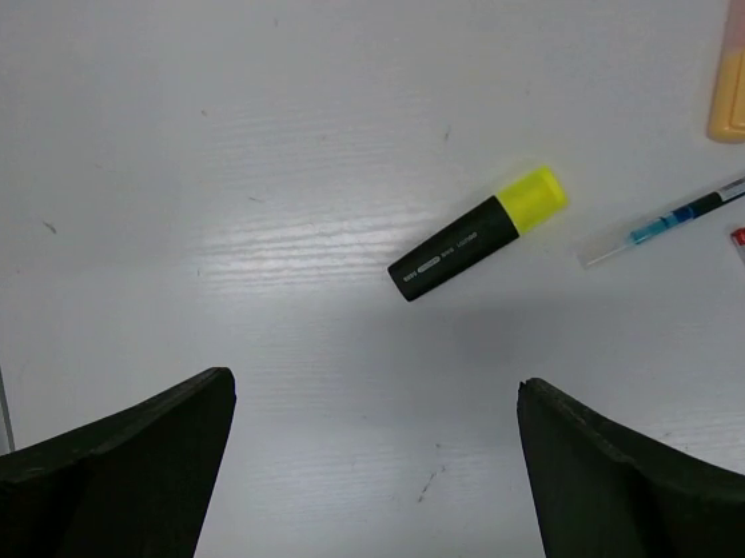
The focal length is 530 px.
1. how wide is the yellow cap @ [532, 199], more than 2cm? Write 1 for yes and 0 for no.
1
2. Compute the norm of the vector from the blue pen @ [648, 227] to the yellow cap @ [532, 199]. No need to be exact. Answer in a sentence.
distance from the blue pen @ [648, 227] to the yellow cap @ [532, 199] is roughly 7cm
